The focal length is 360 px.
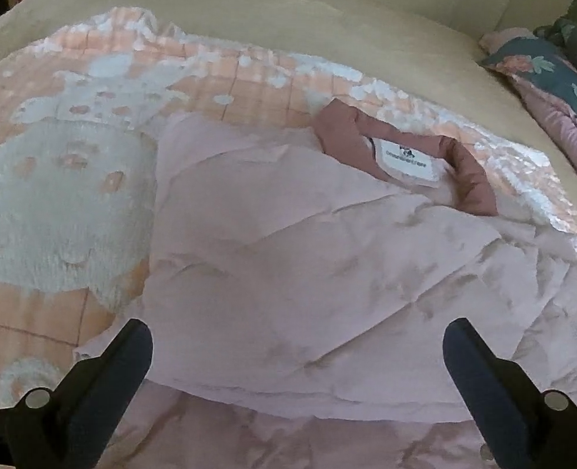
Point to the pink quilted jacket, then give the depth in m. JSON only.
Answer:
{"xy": [296, 298], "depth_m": 0.199}

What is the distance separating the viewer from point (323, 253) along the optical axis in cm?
21.7

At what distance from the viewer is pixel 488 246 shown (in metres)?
0.262

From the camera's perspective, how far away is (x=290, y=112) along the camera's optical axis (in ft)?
1.410

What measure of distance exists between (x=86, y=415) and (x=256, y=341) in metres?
0.122

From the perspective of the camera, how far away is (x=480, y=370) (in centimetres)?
8.1

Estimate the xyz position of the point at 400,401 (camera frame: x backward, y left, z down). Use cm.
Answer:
(-19.0, -6.5, 9.8)

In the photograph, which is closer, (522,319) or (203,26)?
(522,319)

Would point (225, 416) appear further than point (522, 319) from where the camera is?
No

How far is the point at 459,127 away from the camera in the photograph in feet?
1.727

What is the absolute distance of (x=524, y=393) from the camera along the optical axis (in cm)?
6.5

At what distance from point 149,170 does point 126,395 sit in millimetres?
262

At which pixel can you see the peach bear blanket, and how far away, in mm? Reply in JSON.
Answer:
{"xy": [20, 216], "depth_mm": 237}

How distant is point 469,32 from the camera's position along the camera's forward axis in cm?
221.2

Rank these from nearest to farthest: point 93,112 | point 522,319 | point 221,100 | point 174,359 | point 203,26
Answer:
point 174,359 < point 522,319 < point 93,112 < point 221,100 < point 203,26

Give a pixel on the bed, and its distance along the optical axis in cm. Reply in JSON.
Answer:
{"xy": [249, 10], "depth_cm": 68.0}

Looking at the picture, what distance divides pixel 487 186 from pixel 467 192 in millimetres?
39

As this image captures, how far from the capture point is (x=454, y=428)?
0.212m

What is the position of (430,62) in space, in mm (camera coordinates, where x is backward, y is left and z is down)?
(-814, -369, -445)

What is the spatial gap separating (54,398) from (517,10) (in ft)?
10.063
